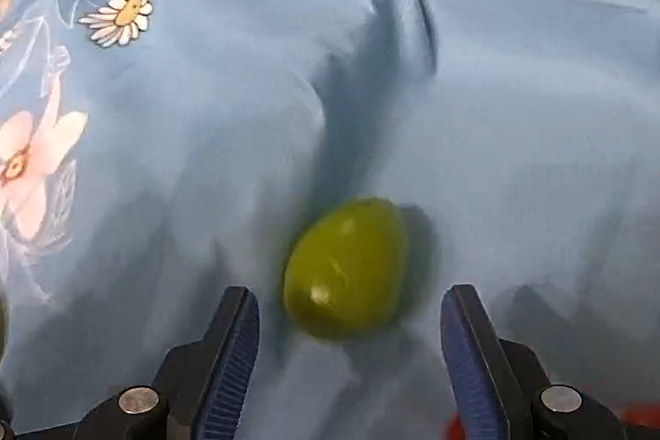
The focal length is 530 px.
Edge to edge, how wide is the green fruit @ 345,273?
Answer:
0.032m
Work out how far the green fruit @ 345,273 is from the camera's viewpoint.
Answer:
0.138m
